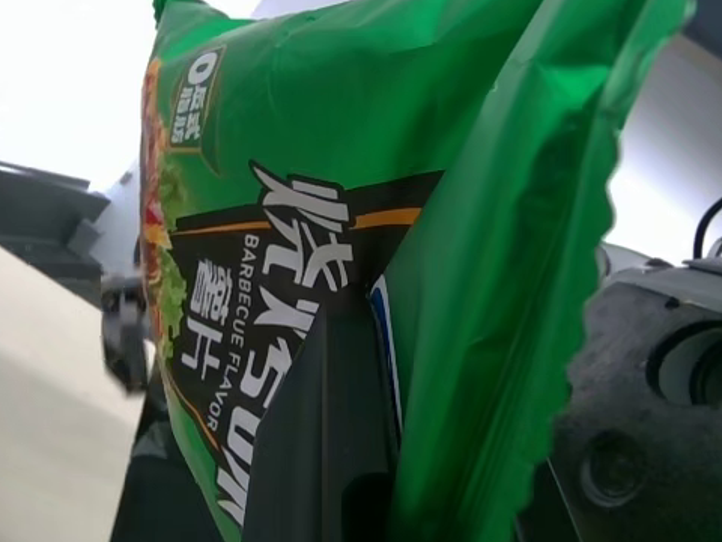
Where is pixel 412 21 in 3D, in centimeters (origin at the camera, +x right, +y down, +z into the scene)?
(0.7, -3.3, 7.8)

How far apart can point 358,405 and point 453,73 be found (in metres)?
0.042

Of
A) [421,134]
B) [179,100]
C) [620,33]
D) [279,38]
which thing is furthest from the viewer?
[179,100]

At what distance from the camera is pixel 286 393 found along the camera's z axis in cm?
7.2

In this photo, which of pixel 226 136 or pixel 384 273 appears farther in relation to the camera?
pixel 226 136

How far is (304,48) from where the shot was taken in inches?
3.75

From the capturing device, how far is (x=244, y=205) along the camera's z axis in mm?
116

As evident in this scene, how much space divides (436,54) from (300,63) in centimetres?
3.0

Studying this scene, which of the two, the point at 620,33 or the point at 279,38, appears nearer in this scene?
the point at 620,33

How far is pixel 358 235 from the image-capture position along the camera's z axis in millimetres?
89

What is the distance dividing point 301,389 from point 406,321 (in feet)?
0.049

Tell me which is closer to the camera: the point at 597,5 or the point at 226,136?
the point at 597,5

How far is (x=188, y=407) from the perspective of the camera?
0.450ft

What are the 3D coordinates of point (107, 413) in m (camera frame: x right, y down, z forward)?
(-0.231, 0.130, 0.526)

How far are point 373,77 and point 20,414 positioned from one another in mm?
462

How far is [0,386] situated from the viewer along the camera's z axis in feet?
1.472

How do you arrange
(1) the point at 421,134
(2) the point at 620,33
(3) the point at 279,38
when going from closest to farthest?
(2) the point at 620,33 < (1) the point at 421,134 < (3) the point at 279,38

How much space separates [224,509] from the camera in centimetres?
12.9

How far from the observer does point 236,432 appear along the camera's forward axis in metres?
0.121

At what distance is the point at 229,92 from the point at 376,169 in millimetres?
47

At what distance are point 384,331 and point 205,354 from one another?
0.067 m

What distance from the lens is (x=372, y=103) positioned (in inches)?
3.27

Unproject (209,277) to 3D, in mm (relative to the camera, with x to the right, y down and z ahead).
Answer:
(-34, 2, 130)
